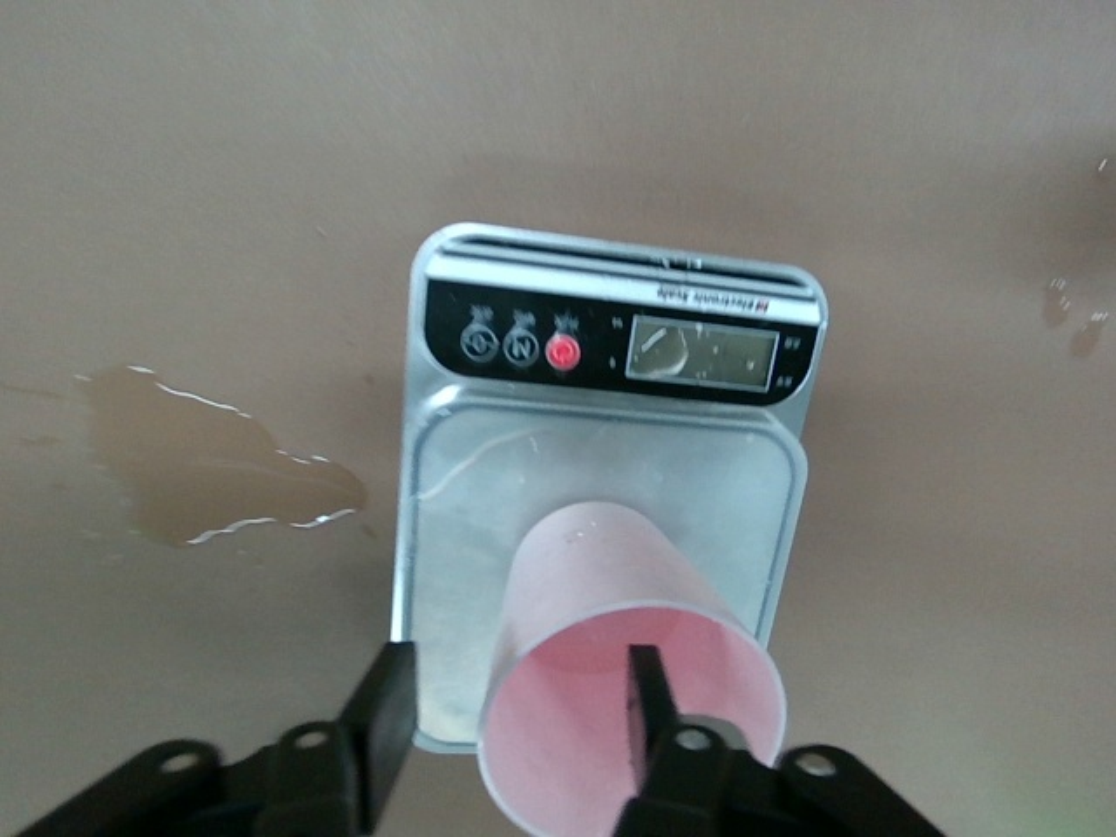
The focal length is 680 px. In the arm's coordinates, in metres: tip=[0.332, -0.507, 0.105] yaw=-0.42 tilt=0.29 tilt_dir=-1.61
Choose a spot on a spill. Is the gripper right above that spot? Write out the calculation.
Spill: at (206, 473)
Spot straight below the gripper: (516, 622)
Gap right in the image: about -0.116 m
Gap up in the image: about 0.009 m
Image right, in the arm's axes = (cos(yaw), sin(yaw)) = (cos(-0.42), sin(-0.42)) = (0.913, -0.408)
Image up, in the arm's axes = (-sin(yaw), cos(yaw)) = (0.408, 0.913)
Move = gap right * image right + gap up * image up = -0.116 * (0.913, -0.408) + 0.009 * (0.408, 0.913) = (-0.102, 0.056) m
New position = tip + move = (0.332, -0.507) + (-0.102, 0.056) = (0.230, -0.451) m
Length of the move = sqrt((-0.102)^2 + 0.056^2) = 0.116 m
Lined up (within 0.02 m)? 0.116 >= 0.02, so no
